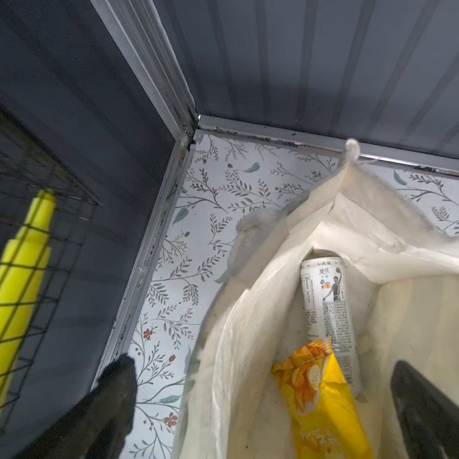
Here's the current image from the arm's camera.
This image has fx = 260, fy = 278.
### With a reach of 100 mm from the fingertips, would the gripper be able to touch the yellow snack packet seen at (x=319, y=397) without moving the arm?
(1) Yes
(2) No
2

### Looking at this shot, are the fingertips on the right side of the silver-white drink can seen at (x=329, y=309)?
(1) No
(2) Yes
1

### Does the gripper overshoot the silver-white drink can seen at (x=329, y=309) with its fingertips when it advances 87 mm in its pointing direction?
(1) No
(2) Yes
1

### Determine whether the silver-white drink can seen at (x=329, y=309) is down or up from the yellow snack packet seen at (x=319, y=397) in the image.
(1) up
(2) down
1

